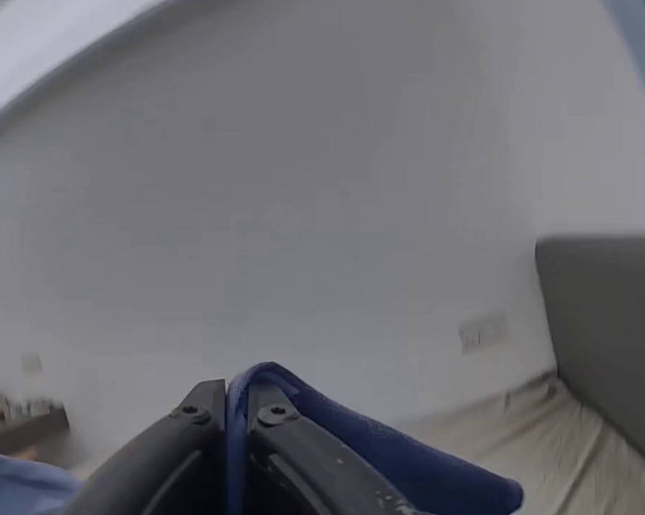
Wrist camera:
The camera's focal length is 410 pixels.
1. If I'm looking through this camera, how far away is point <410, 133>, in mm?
1434 millimetres
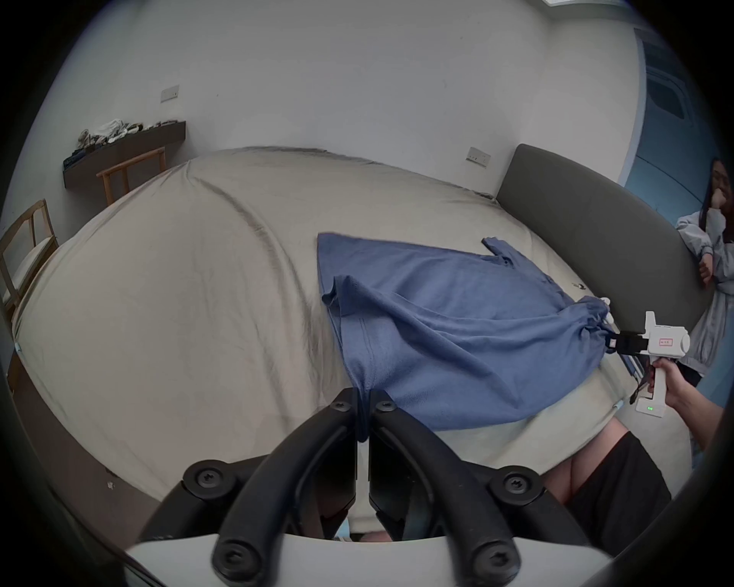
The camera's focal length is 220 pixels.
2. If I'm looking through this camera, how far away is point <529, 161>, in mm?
959 millimetres
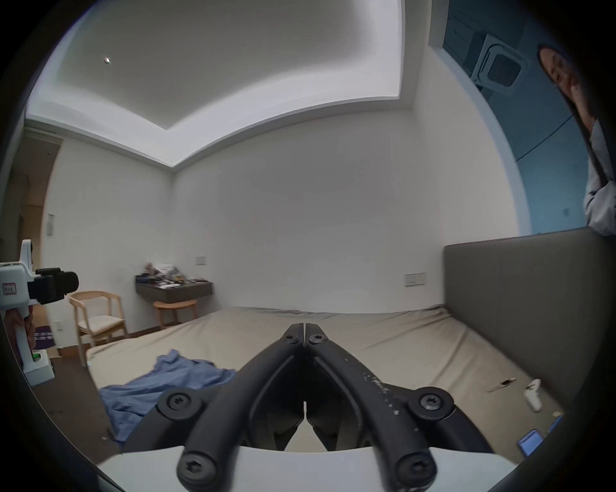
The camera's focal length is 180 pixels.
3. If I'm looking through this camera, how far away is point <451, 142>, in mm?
824 millimetres
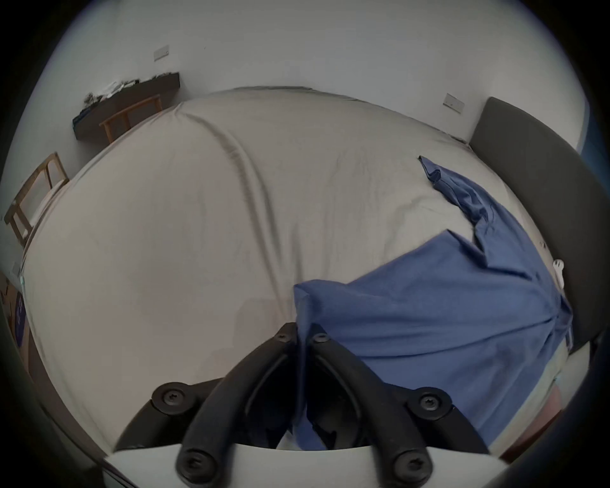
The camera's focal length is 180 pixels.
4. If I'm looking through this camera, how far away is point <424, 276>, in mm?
150 millimetres
